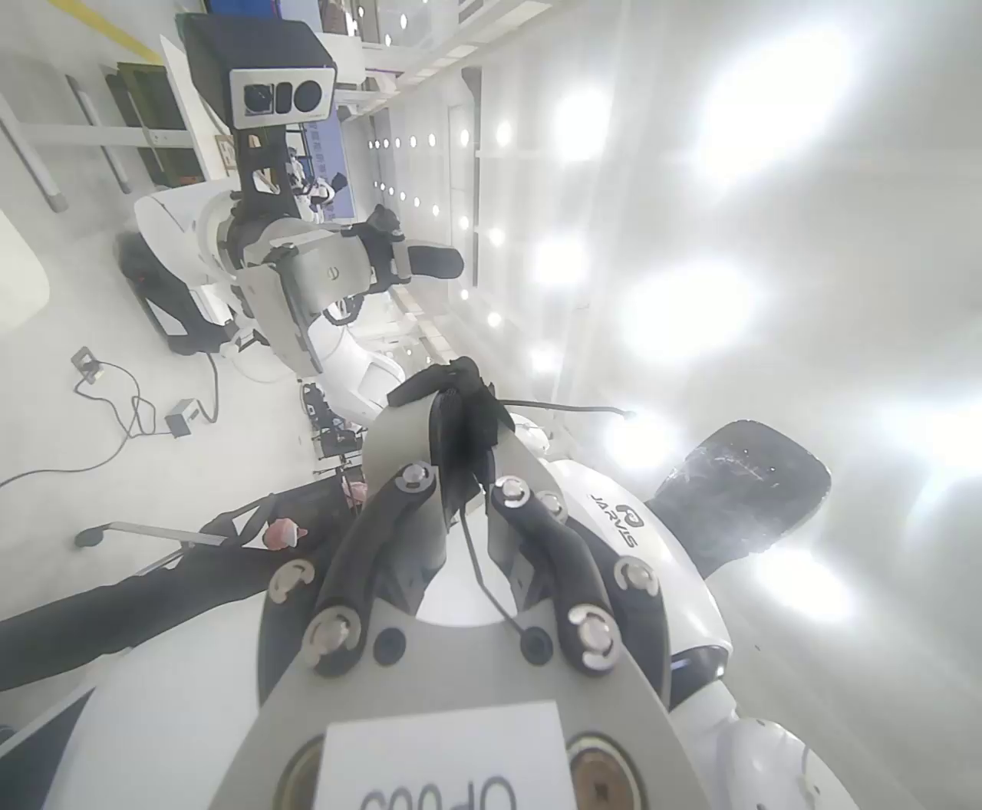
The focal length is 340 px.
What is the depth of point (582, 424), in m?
5.31
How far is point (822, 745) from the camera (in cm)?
309.3
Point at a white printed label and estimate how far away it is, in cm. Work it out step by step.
Position in the image: (448, 757)
Edge pixels: (321, 755), (566, 755)
Size in pixels = 566 - 321 = 245 px
Real size ≈ 3.5 cm
Distance from the camera = focal length · real size / size in pixels = 340 · 3.5 / 245 = 4.9 cm
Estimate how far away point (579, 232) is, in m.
4.42
